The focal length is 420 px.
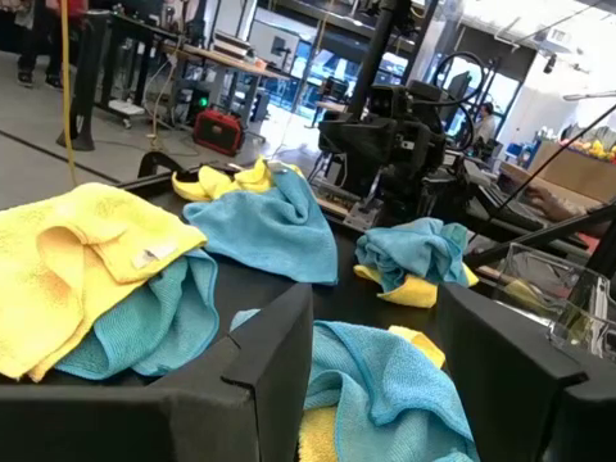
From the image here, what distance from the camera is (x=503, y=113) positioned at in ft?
16.896

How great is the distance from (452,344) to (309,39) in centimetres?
572.6

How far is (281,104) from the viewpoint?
5484 millimetres

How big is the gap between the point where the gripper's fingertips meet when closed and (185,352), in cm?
27.0

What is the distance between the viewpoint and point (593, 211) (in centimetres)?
66.8

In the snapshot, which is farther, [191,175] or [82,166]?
[82,166]

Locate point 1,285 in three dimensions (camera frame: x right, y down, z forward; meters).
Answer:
(-0.219, 0.039, 0.311)

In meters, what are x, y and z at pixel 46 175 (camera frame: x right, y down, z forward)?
(-1.638, -0.351, 2.717)

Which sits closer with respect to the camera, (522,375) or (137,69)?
(522,375)

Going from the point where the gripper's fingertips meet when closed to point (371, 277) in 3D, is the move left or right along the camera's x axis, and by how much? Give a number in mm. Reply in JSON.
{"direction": "right", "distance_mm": 75}

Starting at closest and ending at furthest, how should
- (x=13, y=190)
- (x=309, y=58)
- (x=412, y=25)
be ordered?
(x=412, y=25), (x=13, y=190), (x=309, y=58)

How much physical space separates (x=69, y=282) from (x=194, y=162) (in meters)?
3.857

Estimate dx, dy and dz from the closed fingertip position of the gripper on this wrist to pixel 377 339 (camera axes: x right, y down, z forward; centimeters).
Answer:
(3.8, 6.5, 21.6)

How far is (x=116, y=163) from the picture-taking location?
3.317 metres

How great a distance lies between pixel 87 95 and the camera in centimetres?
332.4

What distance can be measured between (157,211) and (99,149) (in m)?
3.525

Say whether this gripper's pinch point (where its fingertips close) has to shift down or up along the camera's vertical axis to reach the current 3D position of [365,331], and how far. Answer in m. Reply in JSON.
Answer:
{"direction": "down", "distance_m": 0.060}

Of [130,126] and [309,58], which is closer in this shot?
[130,126]

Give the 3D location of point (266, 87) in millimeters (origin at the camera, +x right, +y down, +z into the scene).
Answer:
(-528, -1850, 5441)

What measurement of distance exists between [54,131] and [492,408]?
4129 millimetres

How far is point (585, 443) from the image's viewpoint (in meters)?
0.049

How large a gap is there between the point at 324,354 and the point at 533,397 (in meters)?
0.271

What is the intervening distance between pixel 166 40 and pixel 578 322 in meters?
4.826

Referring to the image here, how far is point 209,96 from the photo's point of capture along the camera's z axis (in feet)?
16.552

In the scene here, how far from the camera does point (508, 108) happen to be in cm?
513.4

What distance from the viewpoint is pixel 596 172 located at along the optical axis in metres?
1.993

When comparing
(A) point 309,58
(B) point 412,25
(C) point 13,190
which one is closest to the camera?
(B) point 412,25
